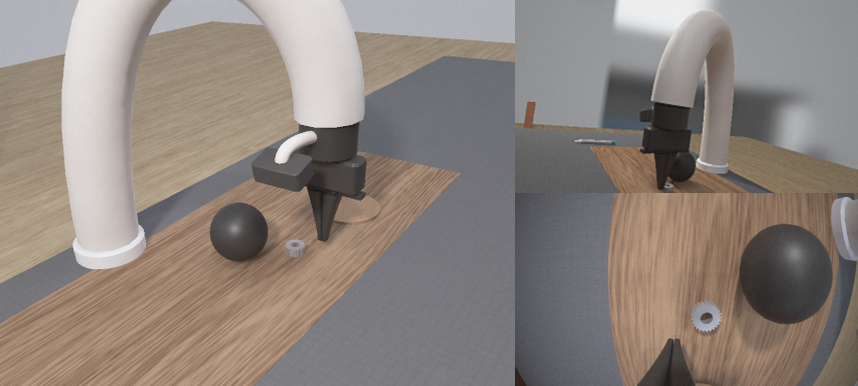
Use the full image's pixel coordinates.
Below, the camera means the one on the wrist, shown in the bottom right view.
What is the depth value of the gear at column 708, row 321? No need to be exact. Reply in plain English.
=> The z-distance from the camera to the gear at column 708, row 321 is 0.13 metres.
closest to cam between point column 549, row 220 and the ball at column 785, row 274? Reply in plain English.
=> Of point column 549, row 220 and the ball at column 785, row 274, the lower depth value goes to the ball at column 785, row 274.
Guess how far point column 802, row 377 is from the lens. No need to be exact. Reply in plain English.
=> The range from the camera to point column 802, row 377 is 0.17 metres.
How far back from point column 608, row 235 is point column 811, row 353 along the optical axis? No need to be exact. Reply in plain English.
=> How much farther point column 811, row 353 is than point column 608, row 235 from the camera: 0.04 metres.
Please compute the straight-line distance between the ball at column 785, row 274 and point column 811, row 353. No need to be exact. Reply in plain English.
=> Straight-line distance, the ball at column 785, row 274 to point column 811, row 353: 0.20 metres.
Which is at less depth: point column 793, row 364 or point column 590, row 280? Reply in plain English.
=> Weighing point column 793, row 364 against point column 590, row 280 for camera distance, the nearer is point column 590, row 280.
